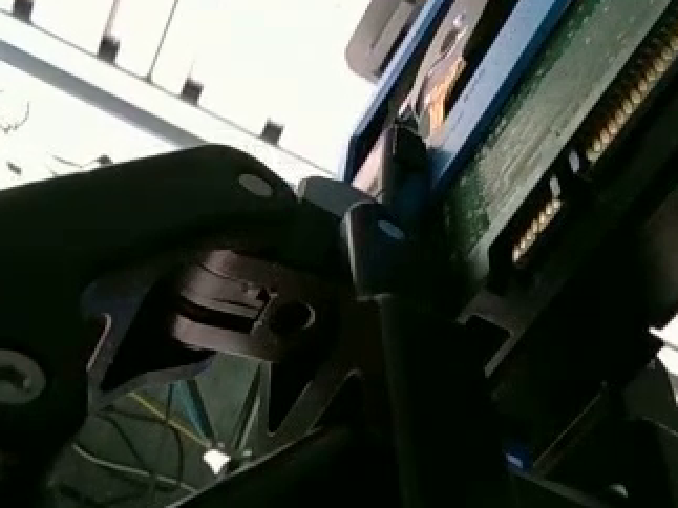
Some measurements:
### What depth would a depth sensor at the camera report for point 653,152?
101 millimeters

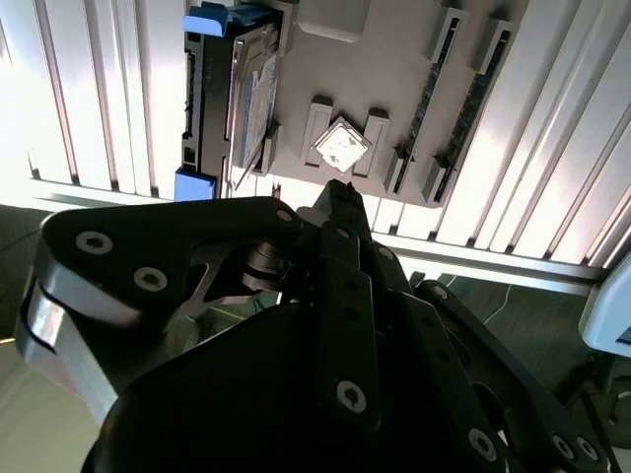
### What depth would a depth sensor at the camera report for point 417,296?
119 millimeters

